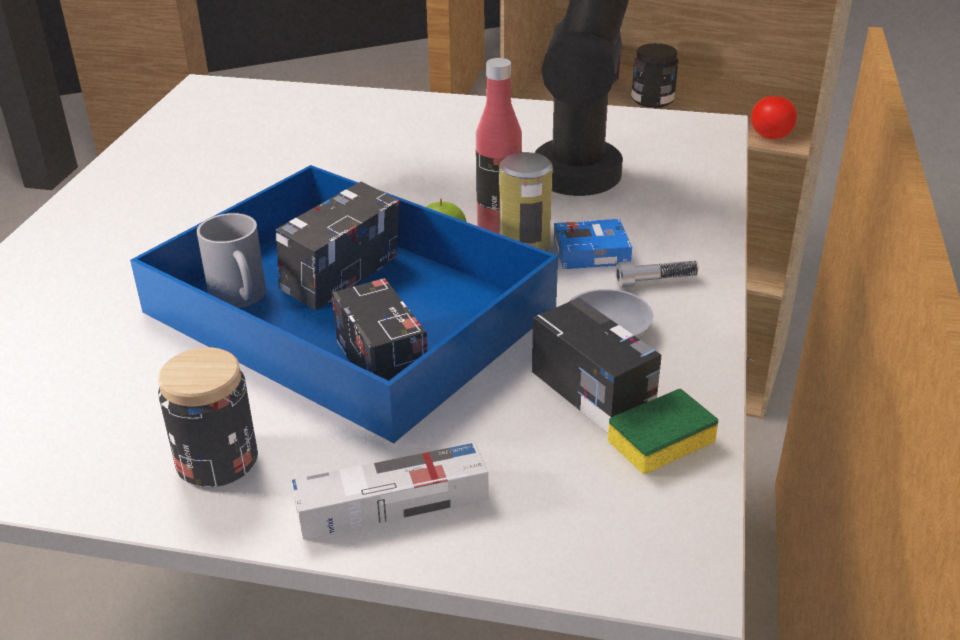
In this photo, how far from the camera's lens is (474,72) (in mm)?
3868

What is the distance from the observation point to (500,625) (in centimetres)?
188.1

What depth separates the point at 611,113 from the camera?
1.737m

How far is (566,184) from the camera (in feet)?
4.909

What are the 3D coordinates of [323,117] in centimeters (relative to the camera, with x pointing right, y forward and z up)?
(-25.6, 173.6, 33.2)

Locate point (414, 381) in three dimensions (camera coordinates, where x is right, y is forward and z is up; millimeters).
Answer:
(-66, 1072, -62)

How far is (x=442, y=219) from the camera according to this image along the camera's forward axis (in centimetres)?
131.6

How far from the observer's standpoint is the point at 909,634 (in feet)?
3.220

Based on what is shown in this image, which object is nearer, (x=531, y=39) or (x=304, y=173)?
(x=304, y=173)

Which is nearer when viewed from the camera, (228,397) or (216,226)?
(228,397)

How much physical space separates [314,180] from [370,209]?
0.175 metres

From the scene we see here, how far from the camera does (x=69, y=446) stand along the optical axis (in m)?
1.083

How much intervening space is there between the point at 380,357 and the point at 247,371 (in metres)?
0.174

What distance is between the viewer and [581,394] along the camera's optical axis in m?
1.105

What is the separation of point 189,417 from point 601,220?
639 millimetres

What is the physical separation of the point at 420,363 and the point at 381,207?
29.8 centimetres

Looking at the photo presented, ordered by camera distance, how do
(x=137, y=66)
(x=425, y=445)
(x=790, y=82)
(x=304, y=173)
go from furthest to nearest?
(x=137, y=66)
(x=790, y=82)
(x=304, y=173)
(x=425, y=445)
